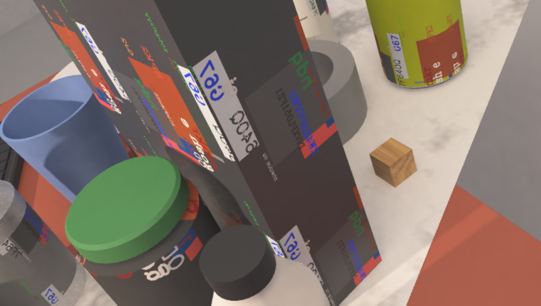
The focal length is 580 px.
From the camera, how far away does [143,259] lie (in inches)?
11.84

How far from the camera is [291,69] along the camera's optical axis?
0.27 m

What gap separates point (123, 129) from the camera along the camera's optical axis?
42.2cm

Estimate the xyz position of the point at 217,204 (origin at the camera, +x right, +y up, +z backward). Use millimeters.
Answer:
(-32, -31, -353)

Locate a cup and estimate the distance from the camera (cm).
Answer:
[67,141], 45.3 cm

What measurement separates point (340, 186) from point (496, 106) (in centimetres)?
56.9

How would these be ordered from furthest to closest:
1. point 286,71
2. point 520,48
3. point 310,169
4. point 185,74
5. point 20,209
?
point 520,48 → point 20,209 → point 310,169 → point 286,71 → point 185,74

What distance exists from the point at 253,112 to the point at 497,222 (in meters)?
0.20

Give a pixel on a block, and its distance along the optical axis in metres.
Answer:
[393, 162], 0.412 metres

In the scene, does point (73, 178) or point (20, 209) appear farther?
point (73, 178)

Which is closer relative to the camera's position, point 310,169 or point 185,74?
point 185,74

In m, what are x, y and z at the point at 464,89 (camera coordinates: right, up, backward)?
(0.160, 0.053, -0.479)

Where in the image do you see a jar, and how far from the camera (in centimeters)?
(143, 234), 29.3 centimeters

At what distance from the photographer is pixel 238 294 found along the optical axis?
0.23 m

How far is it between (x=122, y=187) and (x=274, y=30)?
0.13 metres

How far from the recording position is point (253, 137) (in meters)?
0.27

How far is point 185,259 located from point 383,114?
0.24m

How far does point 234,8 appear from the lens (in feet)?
0.80

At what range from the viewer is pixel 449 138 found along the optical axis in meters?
0.44

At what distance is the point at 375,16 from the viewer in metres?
0.47
